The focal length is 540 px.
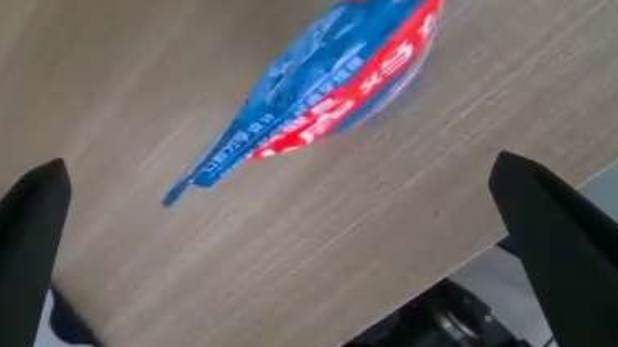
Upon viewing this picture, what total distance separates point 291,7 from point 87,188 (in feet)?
0.74

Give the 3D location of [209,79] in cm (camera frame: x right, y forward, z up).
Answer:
(-7.5, 40.1, 7.0)

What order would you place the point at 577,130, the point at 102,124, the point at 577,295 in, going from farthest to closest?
the point at 102,124, the point at 577,130, the point at 577,295

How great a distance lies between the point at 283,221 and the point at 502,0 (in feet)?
0.65

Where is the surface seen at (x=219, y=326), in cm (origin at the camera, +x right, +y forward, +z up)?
(-7.4, 43.3, -12.5)

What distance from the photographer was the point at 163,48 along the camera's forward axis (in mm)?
407

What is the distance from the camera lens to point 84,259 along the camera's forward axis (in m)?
0.46

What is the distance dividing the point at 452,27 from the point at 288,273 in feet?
0.67

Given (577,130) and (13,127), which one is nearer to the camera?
(577,130)

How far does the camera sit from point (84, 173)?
0.44 meters

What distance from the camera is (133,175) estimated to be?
0.43 m

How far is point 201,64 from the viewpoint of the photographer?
0.40 meters

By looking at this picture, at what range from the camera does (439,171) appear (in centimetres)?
36.8

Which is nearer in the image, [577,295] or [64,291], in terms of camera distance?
[577,295]

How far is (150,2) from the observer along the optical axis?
40.4 centimetres

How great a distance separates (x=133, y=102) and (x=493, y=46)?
26.0cm

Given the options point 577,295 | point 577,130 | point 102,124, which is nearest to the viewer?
point 577,295

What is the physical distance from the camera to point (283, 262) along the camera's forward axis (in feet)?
1.34

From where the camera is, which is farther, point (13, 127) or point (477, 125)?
point (13, 127)

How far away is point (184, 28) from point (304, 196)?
0.503ft

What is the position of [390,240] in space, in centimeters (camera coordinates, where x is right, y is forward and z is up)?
(5.5, 38.4, -4.7)

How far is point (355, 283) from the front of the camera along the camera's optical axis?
1.298 feet

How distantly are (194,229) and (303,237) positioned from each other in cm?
8.9
